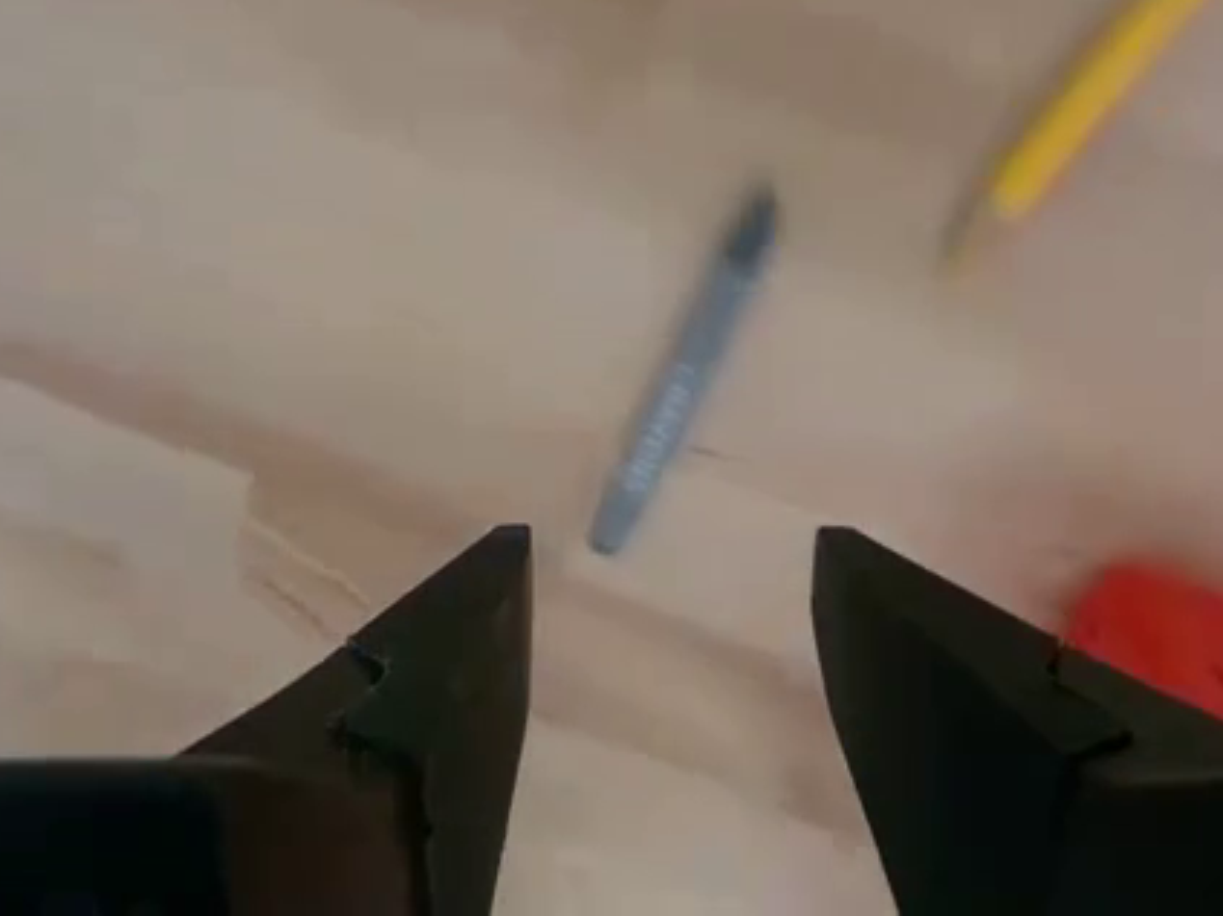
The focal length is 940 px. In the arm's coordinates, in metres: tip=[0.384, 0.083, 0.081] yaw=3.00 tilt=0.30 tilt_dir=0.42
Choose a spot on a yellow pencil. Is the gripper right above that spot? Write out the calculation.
Yellow pencil: at (1123, 50)
Going straight down, the gripper lands at: (757, 299)
Error right in the picture ≈ 0.052 m
Error up in the picture ≈ 0.047 m
Picture right, in the arm's axes = (cos(yaw), sin(yaw)) = (cos(3.00), sin(3.00)) = (-0.990, 0.141)
Picture up, in the arm's axes = (-sin(yaw), cos(yaw)) = (-0.141, -0.990)
Move = error right × picture right + error up × picture up = 0.052 × (-0.990, 0.141) + 0.047 × (-0.141, -0.990) = (-0.058, -0.039) m
Goal = tip + move = (0.384, 0.083) + (-0.058, -0.039) = (0.326, 0.044) m
Distance to move = √((-0.058)² + (-0.039)²) = 0.070 m
Lined up (within 0.02 m)? 0.070 ≥ 0.02, so no
